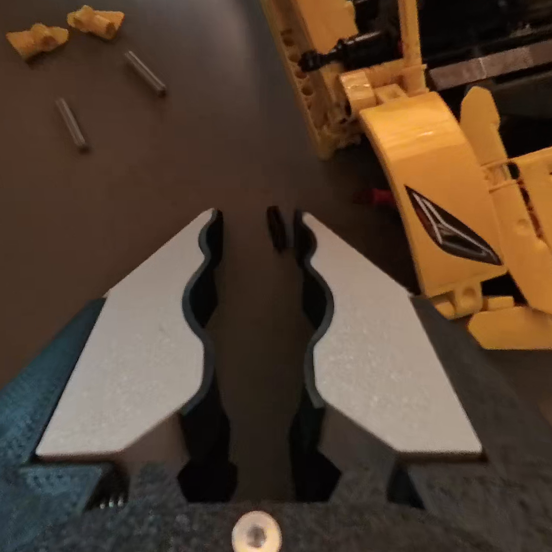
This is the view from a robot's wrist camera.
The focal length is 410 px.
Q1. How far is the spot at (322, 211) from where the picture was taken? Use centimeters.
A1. 15.6 centimeters.

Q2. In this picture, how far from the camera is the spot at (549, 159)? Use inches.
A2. 4.7 inches.

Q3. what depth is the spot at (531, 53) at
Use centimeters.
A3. 12.4 centimeters.

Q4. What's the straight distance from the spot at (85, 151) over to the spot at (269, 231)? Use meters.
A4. 0.080 meters.

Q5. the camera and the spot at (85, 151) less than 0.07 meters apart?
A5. No.

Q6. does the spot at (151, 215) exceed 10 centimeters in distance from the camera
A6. Yes.

